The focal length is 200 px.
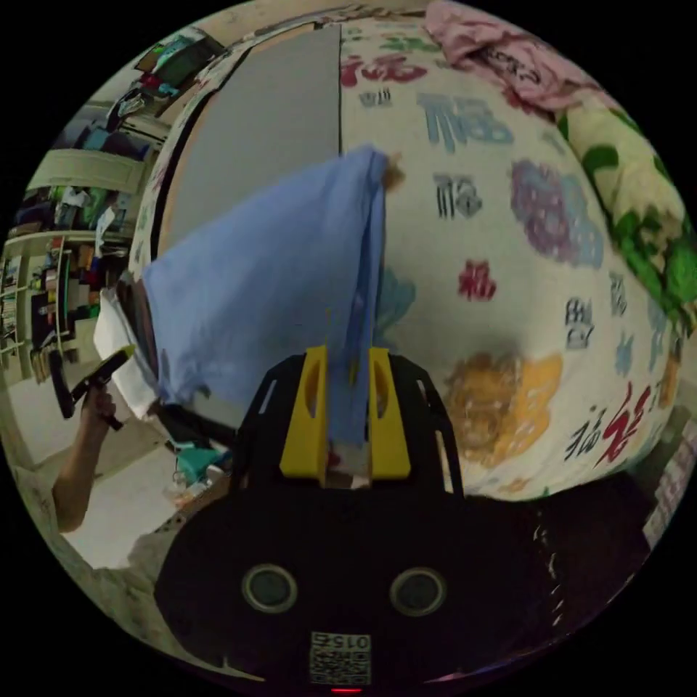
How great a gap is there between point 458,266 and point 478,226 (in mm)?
65

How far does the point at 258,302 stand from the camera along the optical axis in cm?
29.6

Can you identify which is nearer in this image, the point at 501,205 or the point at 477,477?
the point at 501,205

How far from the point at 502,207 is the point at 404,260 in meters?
0.16

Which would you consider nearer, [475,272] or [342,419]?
[475,272]

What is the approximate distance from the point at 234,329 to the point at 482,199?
1.397 feet

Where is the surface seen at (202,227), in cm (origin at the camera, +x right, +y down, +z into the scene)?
(-31.5, -26.5, 31.7)

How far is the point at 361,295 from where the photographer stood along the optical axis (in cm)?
26.0

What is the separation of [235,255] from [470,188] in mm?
375

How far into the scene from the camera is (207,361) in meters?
0.35

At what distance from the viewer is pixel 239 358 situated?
0.33 metres

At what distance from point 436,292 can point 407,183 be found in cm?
15.8

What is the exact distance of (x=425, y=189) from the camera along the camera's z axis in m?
0.21

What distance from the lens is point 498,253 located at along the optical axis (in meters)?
0.20

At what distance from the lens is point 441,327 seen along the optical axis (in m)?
0.24

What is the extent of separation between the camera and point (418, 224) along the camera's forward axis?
223 millimetres

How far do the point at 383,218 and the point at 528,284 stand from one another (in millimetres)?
211

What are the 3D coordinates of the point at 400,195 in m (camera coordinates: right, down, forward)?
(0.067, -0.208, 0.220)

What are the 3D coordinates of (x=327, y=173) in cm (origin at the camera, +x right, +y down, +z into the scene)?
(-3.4, -26.2, 22.9)

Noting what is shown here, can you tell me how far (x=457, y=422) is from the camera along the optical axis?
10.08 inches
